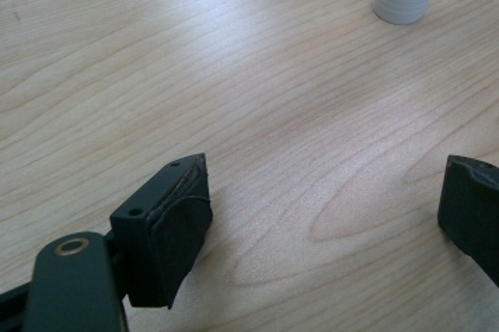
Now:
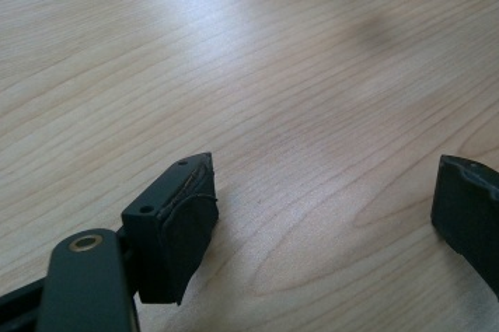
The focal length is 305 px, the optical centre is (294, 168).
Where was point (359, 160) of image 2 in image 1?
[406, 124]
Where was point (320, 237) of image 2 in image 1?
[373, 191]
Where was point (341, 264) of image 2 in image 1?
[393, 215]
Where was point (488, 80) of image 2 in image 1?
out of view
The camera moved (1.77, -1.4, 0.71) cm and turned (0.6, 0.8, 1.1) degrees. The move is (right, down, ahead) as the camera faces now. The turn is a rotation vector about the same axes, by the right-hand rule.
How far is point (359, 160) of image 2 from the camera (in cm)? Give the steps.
In image 1: (406, 124)
Lens distortion: small
With the camera's turn undone = (406, 124) rotated by (-0.6, -0.8, -1.1) degrees = (400, 125)
Shift in x = 400 - 359 = 41 px
Pixels from centre = 400 - 294 = 106 px
Depth = (focal length * move right - pixels from centre * move ahead) / shift = (305 * 1.77 - 106 * 0.71) / 41 = (539.85 - 75.26) / 41 = 464.59 / 41 = 11.3 cm
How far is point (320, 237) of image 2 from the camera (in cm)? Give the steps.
In image 1: (373, 191)
Lens distortion: small
With the camera's turn undone = (373, 191) rotated by (-0.6, -0.8, -1.1) degrees = (369, 193)
Shift in x = 369 - 320 = 49 px
Pixels from centre = 369 - 294 = 75 px
Depth = (focal length * move right - pixels from centre * move ahead) / shift = (305 * 1.77 - 75 * 0.71) / 49 = (539.85 - 53.25) / 49 = 486.6 / 49 = 9.9 cm
